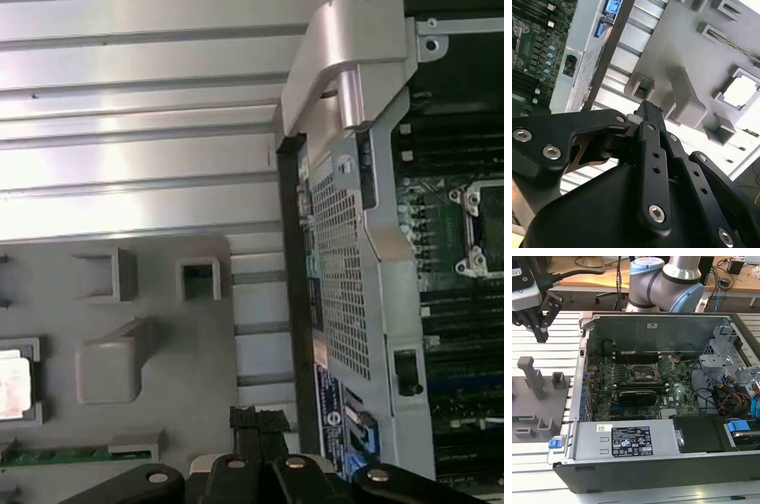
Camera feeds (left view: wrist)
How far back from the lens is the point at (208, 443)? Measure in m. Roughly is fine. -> about 0.36 m
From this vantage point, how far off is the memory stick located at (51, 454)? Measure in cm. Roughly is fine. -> about 34 cm
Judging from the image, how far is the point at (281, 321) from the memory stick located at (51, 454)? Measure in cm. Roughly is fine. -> about 20 cm
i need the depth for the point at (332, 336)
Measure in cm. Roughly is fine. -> about 30 cm
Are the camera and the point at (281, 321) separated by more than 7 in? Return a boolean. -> true
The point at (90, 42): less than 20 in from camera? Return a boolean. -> true
